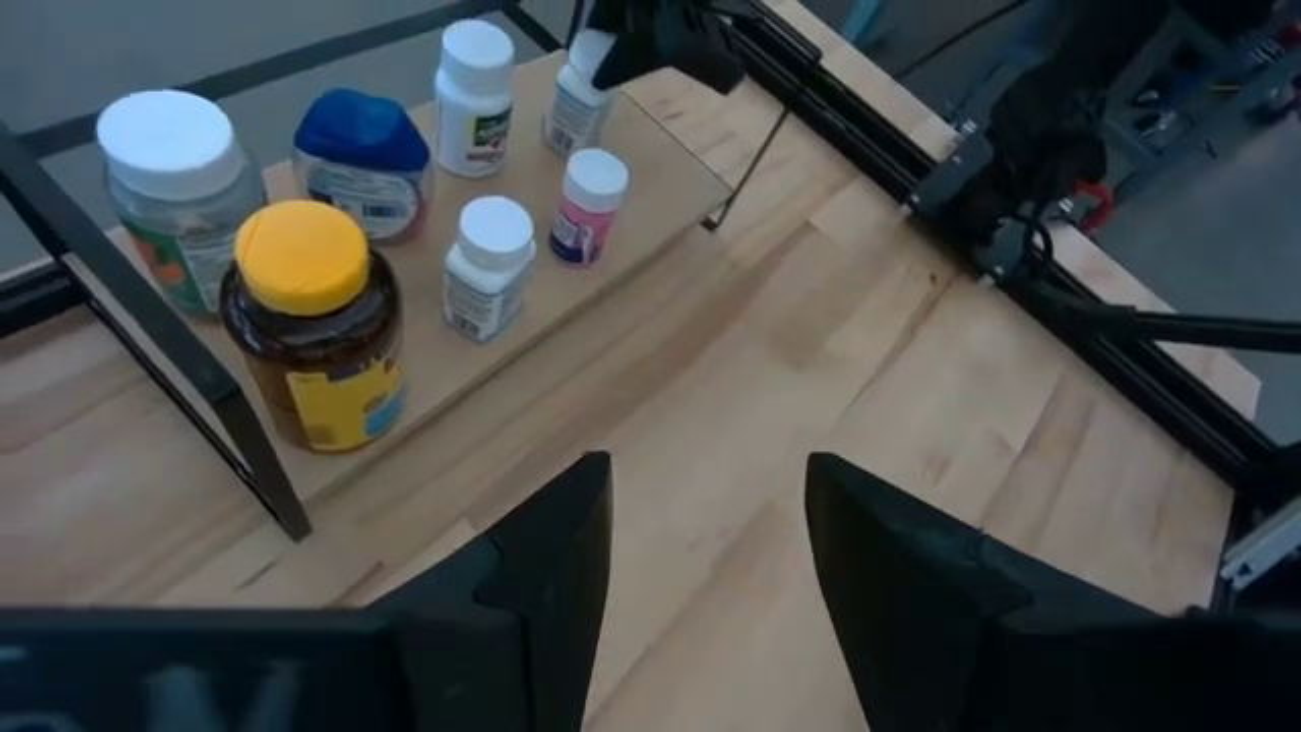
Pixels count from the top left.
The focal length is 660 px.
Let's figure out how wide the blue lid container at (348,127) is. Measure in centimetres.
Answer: The true width of the blue lid container at (348,127) is 3.9 cm.
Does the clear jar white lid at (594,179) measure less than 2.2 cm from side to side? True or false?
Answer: False.
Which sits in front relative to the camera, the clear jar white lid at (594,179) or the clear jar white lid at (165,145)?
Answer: Looking at the clear jar white lid at (594,179) and the clear jar white lid at (165,145), what sits nearer the lens is the clear jar white lid at (165,145).
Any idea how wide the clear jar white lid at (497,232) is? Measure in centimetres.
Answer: Edge to edge, the clear jar white lid at (497,232) spans 3.9 cm.
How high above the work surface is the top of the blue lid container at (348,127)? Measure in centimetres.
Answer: Measured up from the work surface, the highest point of the blue lid container at (348,127) is at 13.7 cm.
